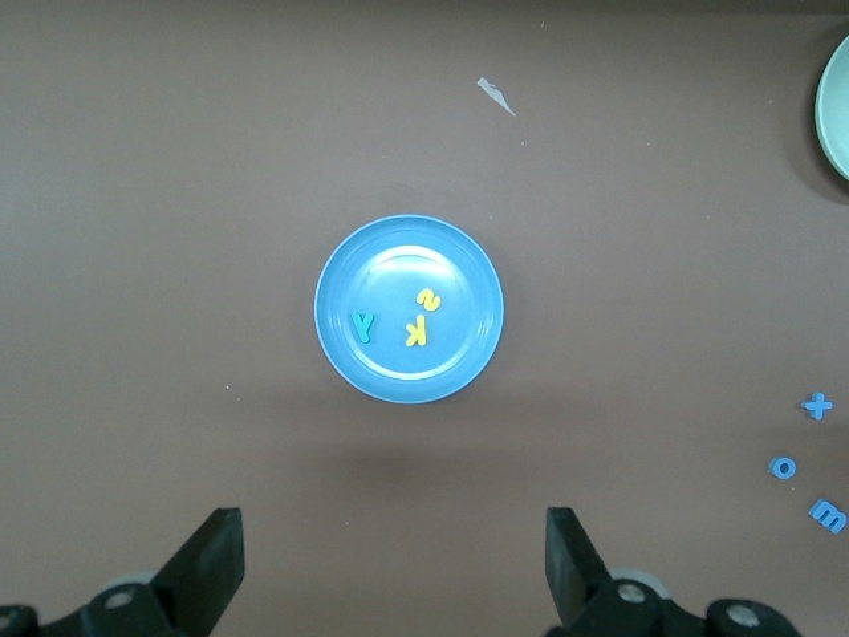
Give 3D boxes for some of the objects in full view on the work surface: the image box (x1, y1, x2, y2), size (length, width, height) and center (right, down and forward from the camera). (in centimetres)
blue plate: [314, 215, 504, 403]; [19.3, 19.3, 1.9]; [-1.6, -0.9, 55.2] cm

